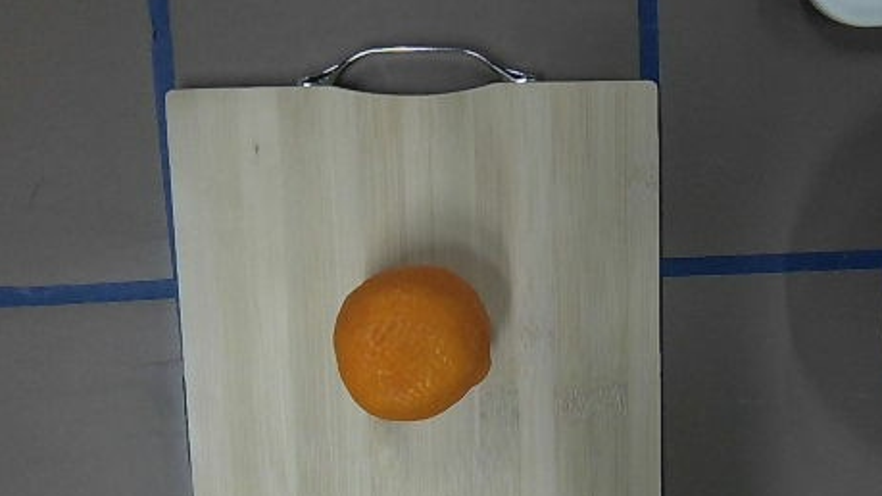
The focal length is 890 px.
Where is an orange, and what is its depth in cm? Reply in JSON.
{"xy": [410, 339], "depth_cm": 38.9}
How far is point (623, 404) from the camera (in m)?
0.465
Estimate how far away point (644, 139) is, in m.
0.447
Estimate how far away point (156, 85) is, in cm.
44.0
